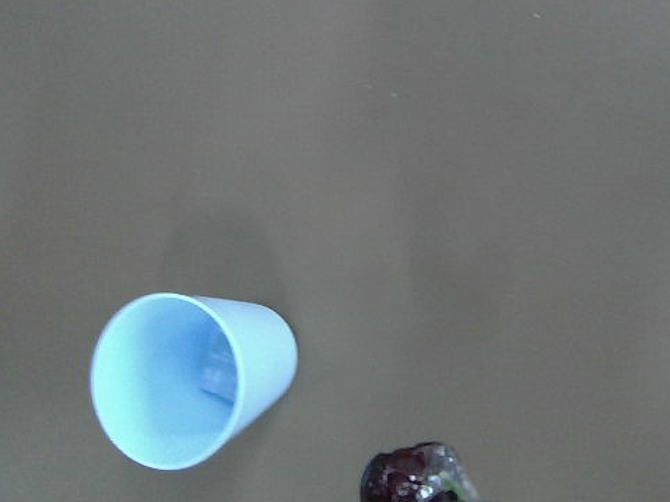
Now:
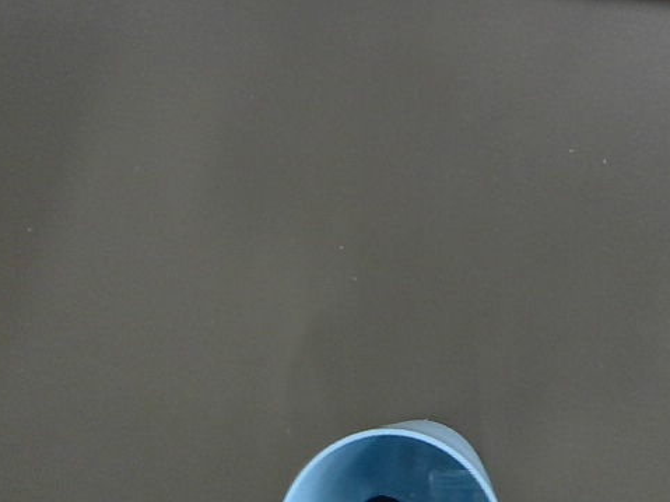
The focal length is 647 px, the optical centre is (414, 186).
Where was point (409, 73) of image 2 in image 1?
[245, 26]
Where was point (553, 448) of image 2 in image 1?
[345, 323]
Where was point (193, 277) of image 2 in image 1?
[86, 198]
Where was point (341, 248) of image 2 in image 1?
[193, 171]
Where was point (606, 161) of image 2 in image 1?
[394, 94]
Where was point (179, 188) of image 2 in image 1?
[75, 127]
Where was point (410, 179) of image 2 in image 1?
[245, 114]
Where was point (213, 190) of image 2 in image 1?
[99, 129]
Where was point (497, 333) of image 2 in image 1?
[306, 235]
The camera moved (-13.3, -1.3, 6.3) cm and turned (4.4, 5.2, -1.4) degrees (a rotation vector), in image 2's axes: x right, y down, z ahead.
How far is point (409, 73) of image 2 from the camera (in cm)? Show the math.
Same point in image 1: (245, 26)
Lens distortion: small
Without the rotation = (245, 26) rotated by (-4.4, -5.2, 1.4) degrees = (187, 69)
Disparity in x = 187 − 409 = -222 px
Pixels from centre = 187 − 414 = -227 px
Depth = (focal length × move right − pixels from centre × move ahead) / disparity = (647 × (-13.3) − (-227) × 6.3) / (-222) = (-8605.1 − (-1430.1)) / (-222) = -7175 / (-222) = 32.3 cm
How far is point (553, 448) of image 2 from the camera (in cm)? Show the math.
Same point in image 1: (345, 323)
Lens distortion: small
Without the rotation = (345, 323) rotated by (-4.4, -5.2, 1.4) degrees = (279, 376)
Disparity in x = 279 − 553 = -274 px
Pixels from centre = 279 − 414 = -135 px
Depth = (focal length × move right − pixels from centre × move ahead) / disparity = (647 × (-13.3) − (-135) × 6.3) / (-274) = (-8605.1 − (-850.5)) / (-274) = -7754.6 / (-274) = 28.3 cm
